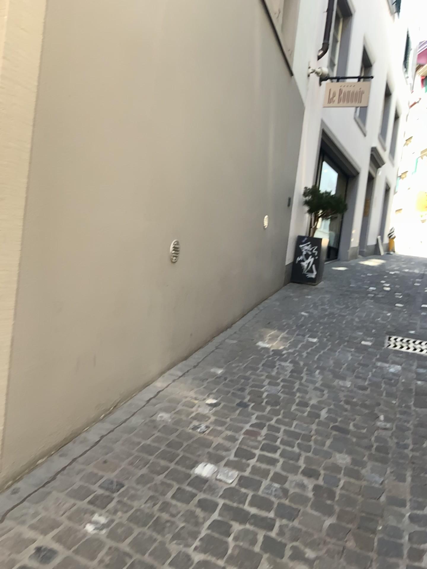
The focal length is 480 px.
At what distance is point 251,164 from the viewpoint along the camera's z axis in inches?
190

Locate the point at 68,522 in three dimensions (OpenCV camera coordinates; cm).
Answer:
(-53, 88, 175)

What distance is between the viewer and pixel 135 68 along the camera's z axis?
2.42 m

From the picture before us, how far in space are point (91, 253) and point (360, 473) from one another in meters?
1.65

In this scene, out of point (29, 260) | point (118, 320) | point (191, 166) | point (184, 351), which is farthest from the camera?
point (184, 351)

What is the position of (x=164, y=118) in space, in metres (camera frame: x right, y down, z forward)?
(-0.29, -0.97, 2.79)

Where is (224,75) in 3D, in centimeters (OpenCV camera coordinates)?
(8, -161, 369)

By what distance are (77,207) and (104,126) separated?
420 millimetres

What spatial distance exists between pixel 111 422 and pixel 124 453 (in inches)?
12.0

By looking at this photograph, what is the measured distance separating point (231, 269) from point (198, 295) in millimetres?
873

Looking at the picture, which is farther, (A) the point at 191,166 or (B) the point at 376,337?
(B) the point at 376,337

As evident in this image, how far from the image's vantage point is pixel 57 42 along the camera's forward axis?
1.87 meters

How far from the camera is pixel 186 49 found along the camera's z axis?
2947 millimetres

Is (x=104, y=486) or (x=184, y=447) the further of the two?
(x=184, y=447)

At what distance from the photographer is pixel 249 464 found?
224 cm

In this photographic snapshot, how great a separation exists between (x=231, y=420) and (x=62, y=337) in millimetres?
1075

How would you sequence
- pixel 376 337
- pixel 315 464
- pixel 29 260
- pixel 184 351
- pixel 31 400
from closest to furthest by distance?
pixel 29 260
pixel 31 400
pixel 315 464
pixel 184 351
pixel 376 337

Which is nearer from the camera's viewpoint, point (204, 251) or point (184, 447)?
point (184, 447)

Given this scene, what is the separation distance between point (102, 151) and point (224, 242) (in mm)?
2099

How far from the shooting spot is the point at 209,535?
1.76 m

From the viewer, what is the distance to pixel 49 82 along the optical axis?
1863 mm

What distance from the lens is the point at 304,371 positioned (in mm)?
3561

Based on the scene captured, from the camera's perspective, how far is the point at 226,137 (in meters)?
3.95
